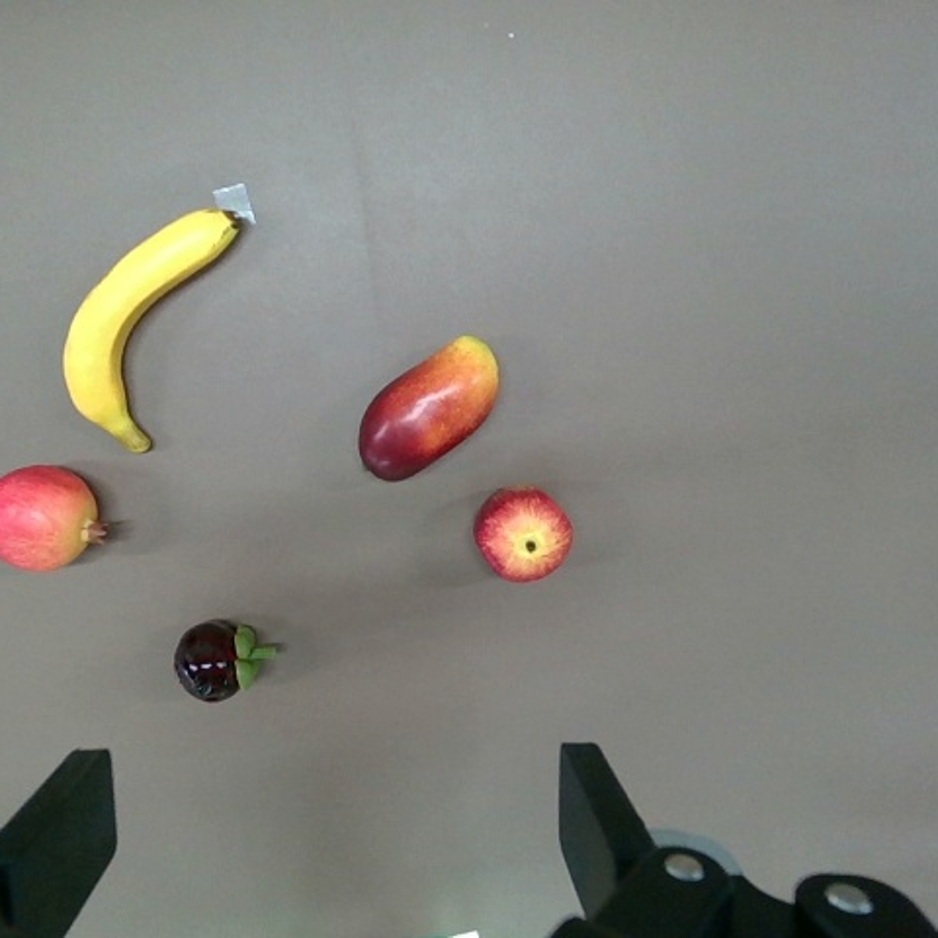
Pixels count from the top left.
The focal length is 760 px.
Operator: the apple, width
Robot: 68 mm
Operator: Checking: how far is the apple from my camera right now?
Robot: 536 mm
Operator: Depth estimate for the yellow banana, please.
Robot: 541 mm
